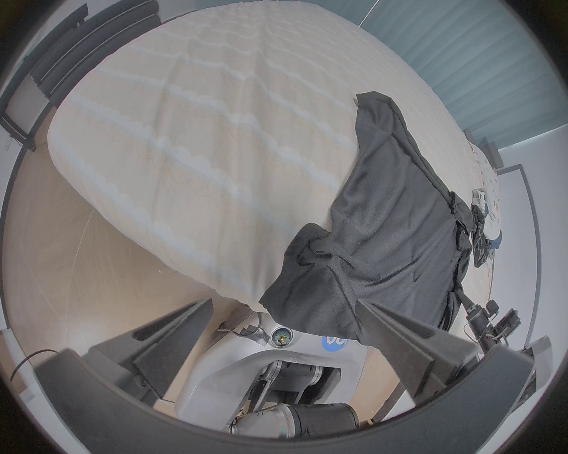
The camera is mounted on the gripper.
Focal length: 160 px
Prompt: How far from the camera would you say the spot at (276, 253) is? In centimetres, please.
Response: 15.5 cm

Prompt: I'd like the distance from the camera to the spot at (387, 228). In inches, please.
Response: 7.6 in

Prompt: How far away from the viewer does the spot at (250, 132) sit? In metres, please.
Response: 0.156 m

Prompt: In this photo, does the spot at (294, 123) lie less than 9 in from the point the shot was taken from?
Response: Yes

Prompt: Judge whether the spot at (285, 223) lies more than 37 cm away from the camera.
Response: No

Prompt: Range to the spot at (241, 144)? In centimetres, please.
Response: 15.2 cm

